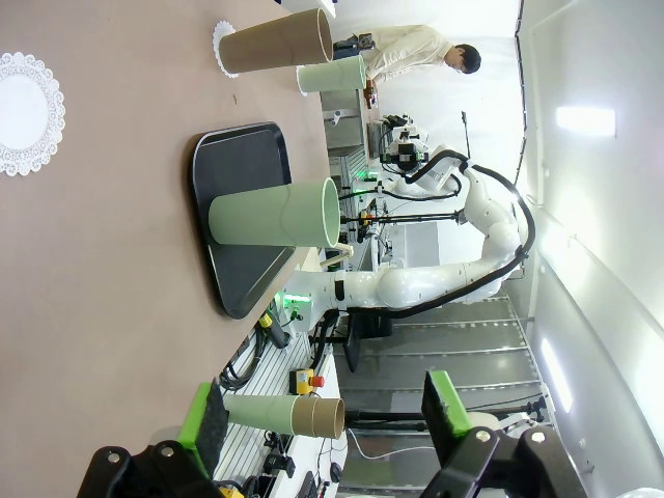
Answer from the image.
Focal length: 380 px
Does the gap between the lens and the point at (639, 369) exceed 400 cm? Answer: No.
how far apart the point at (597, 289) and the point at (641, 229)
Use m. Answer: 0.769 m.
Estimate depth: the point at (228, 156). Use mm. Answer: 532 mm.
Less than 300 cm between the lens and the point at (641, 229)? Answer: Yes.
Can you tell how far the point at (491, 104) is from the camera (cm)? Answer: 292.2 cm.
